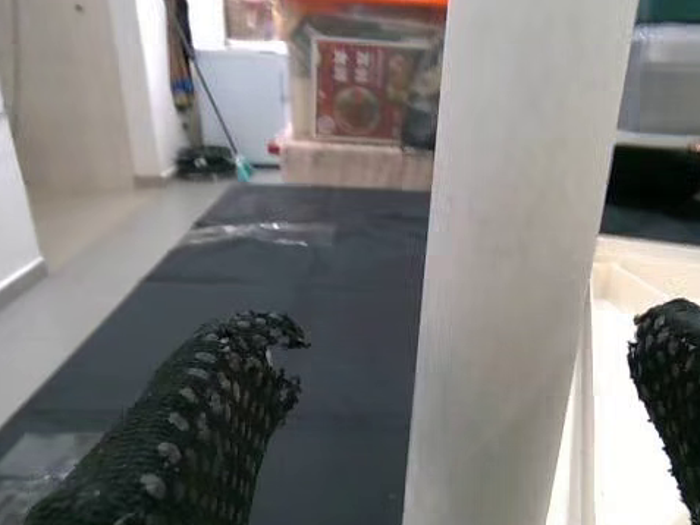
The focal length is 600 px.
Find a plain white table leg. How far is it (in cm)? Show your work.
Location: (501, 286)
Edges: (423, 292), (583, 308)
Size in the image = √((583 - 423)² + (308 - 292)²) = 161 px
Physical size ≈ 3.2 cm
Depth = focal length · physical size / size in the image = 600 · 3.2 / 161 = 11.9 cm
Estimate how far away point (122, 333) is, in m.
0.451
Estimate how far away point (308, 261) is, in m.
0.601
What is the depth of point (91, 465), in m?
0.062
